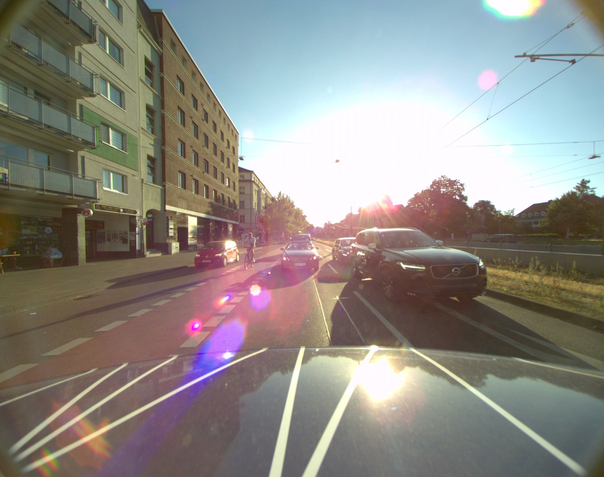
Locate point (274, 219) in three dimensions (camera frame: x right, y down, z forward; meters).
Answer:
(-6.72, -4.89, 49.44)

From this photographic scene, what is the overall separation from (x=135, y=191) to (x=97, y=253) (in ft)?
17.9

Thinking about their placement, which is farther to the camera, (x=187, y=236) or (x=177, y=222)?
(x=187, y=236)

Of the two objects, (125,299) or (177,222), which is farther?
(177,222)

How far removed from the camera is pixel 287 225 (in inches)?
2040

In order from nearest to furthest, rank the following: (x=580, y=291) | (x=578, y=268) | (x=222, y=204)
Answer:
(x=580, y=291), (x=578, y=268), (x=222, y=204)

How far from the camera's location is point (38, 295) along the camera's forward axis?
6423mm

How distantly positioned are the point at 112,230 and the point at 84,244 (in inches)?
165

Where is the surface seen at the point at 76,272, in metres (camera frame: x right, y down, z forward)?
(-10.89, 1.51, 10.18)

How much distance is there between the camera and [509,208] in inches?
3034

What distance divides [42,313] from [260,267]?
316 inches

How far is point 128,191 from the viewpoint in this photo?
47.5 feet

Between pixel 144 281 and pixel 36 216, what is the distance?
8891mm

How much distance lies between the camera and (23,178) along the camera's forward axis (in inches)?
338

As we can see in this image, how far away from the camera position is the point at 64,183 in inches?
390

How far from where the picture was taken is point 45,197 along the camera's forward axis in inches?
366

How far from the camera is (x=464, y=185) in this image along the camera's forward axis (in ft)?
203

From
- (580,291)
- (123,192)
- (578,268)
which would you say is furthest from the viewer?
(123,192)

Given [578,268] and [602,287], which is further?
[578,268]

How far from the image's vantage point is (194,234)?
23.2 m

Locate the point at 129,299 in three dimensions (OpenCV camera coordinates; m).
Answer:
(-5.22, 1.75, 6.38)

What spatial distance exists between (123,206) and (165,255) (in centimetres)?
542

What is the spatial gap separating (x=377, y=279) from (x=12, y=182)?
1397 cm
